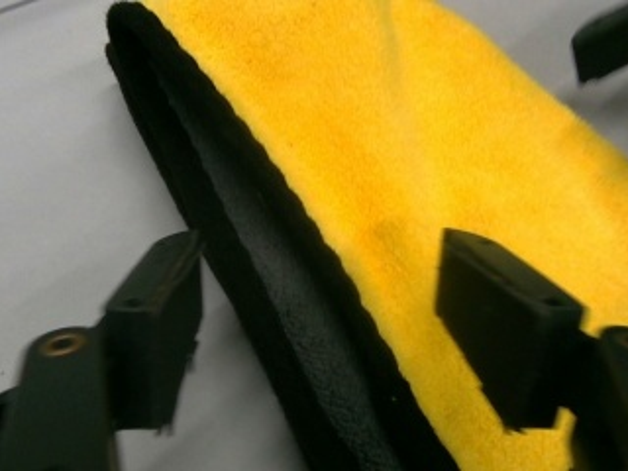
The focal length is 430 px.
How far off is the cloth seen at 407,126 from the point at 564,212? 65 mm
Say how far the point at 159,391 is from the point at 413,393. 60 mm
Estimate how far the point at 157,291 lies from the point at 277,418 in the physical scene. 67 mm
